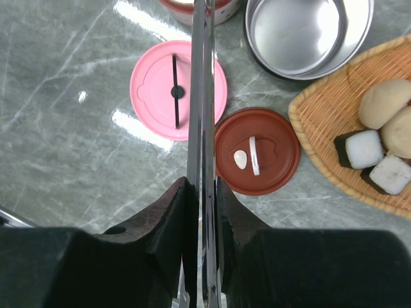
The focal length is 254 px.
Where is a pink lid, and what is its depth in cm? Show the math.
Pixel: (154, 71)
Endpoints: (159, 134), (161, 43)
Apparent span = sqrt((161 - 159)^2 + (134 - 43)^2) = 91 px
Physical span: about 10.9 cm
Distance = focal length * physical span / apparent span = 254 * 10.9 / 91 = 30.4 cm
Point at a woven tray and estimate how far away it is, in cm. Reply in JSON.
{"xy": [315, 128], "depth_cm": 30.1}
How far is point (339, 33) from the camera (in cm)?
28.3
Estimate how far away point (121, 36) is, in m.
0.319
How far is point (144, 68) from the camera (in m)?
0.308
